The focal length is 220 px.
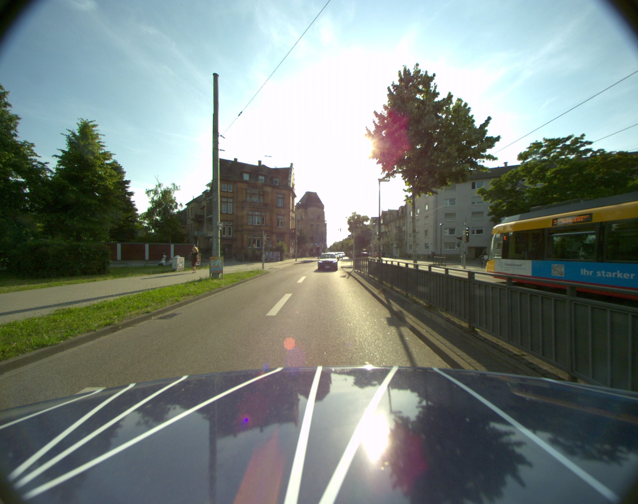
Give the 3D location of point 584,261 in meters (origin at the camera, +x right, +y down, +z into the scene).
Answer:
(8.72, 0.23, 7.38)

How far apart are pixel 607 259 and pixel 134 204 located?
219 feet

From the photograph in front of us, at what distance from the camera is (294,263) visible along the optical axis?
1148 inches

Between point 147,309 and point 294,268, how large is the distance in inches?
654

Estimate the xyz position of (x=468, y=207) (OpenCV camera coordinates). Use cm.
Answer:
(2836, -893, 4294)

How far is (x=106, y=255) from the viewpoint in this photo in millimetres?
13084

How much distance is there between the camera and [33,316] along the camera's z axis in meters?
5.52

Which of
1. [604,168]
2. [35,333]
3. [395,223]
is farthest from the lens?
[395,223]

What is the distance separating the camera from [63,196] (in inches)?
697

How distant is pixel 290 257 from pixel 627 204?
121ft

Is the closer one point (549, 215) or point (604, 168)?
point (549, 215)

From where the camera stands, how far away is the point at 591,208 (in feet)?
24.0

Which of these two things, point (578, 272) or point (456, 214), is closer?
point (578, 272)

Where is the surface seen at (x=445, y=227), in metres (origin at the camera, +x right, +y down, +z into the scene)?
(24.90, -5.33, 44.39)

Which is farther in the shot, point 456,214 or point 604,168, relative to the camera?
point 456,214

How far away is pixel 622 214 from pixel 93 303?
52.0 feet

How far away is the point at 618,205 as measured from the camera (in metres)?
6.59

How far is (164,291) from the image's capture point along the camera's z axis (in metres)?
8.54

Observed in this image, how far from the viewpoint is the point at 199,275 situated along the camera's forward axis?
573 inches

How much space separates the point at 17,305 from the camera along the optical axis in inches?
255

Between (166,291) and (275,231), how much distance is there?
3113 cm

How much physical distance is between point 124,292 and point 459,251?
161 feet

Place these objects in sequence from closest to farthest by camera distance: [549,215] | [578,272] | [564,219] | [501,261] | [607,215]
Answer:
1. [607,215]
2. [578,272]
3. [564,219]
4. [549,215]
5. [501,261]
